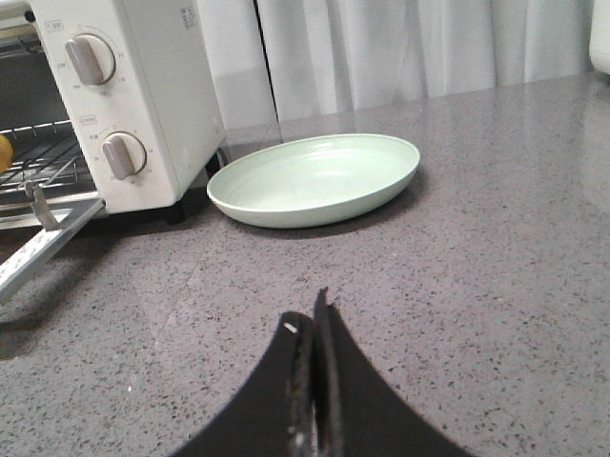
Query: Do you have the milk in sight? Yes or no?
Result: no
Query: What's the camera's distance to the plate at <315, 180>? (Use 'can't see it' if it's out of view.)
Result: 47.3 cm
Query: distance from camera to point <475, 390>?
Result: 20.8 cm
